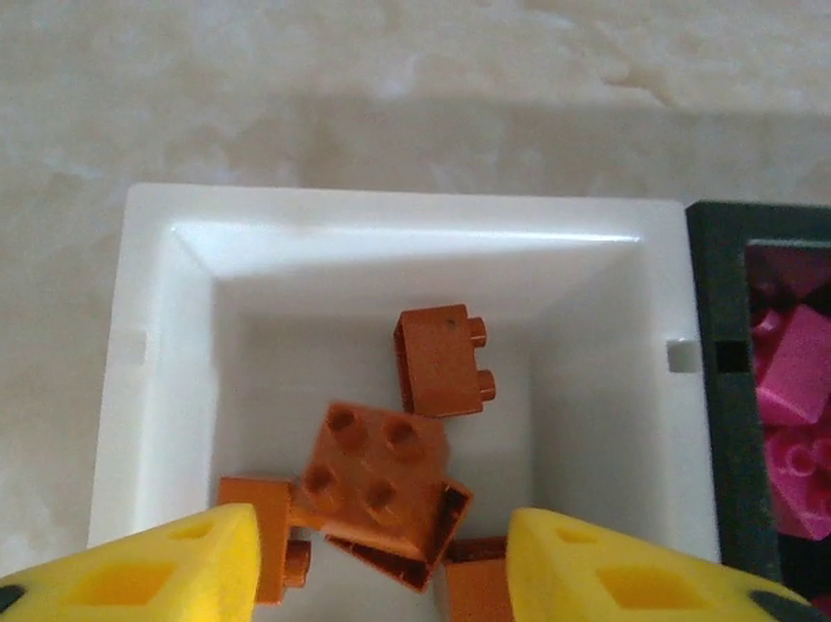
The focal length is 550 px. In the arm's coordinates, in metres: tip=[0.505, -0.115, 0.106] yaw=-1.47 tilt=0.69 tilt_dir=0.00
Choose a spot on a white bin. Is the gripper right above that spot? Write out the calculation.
White bin: at (260, 297)
Spot straight below the gripper: (368, 513)
Error right in the picture: about -0.031 m
Error up in the picture: about 0.058 m
Picture right, in the arm's axes = (cos(yaw), sin(yaw)) = (cos(-1.47), sin(-1.47)) = (0.101, -0.995)
Picture up, in the arm's axes = (-sin(yaw), cos(yaw)) = (0.995, 0.101)
Move = error right * picture right + error up * picture up = -0.031 * (0.101, -0.995) + 0.058 * (0.995, 0.101) = (0.055, 0.037) m
Target = tip + move = (0.505, -0.115) + (0.055, 0.037) = (0.560, -0.078) m
Length of the move = sqrt(0.055^2 + 0.037^2) = 0.066 m
Lined up (within 0.02 m)? 0.066 >= 0.02, so no
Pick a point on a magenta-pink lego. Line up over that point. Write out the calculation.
Magenta-pink lego: at (795, 362)
Spot straight below the gripper: (368, 513)
Error right in the picture: about 0.127 m
Error up in the picture: about 0.041 m
Picture right, in the arm's axes = (cos(yaw), sin(yaw)) = (cos(-1.47), sin(-1.47)) = (0.101, -0.995)
Picture up, in the arm's axes = (-sin(yaw), cos(yaw)) = (0.995, 0.101)
Move = error right * picture right + error up * picture up = 0.127 * (0.101, -0.995) + 0.041 * (0.995, 0.101) = (0.054, -0.122) m
Target = tip + move = (0.505, -0.115) + (0.054, -0.122) = (0.559, -0.237) m
Length of the move = sqrt(0.054^2 + (-0.122)^2) = 0.133 m
Already lined up (within 0.02 m)? 0.133 >= 0.02, so no
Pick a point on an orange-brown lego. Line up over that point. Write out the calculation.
Orange-brown lego: at (436, 339)
Spot straight below the gripper: (368, 513)
Error right in the picture: about 0.020 m
Error up in the picture: about 0.046 m
Picture right, in the arm's axes = (cos(yaw), sin(yaw)) = (cos(-1.47), sin(-1.47)) = (0.101, -0.995)
Picture up, in the arm's axes = (-sin(yaw), cos(yaw)) = (0.995, 0.101)
Move = error right * picture right + error up * picture up = 0.020 * (0.101, -0.995) + 0.046 * (0.995, 0.101) = (0.048, -0.015) m
Target = tip + move = (0.505, -0.115) + (0.048, -0.015) = (0.553, -0.130) m
Length of the move = sqrt(0.048^2 + (-0.015)^2) = 0.050 m
Already lined up (within 0.02 m)? 0.050 >= 0.02, so no
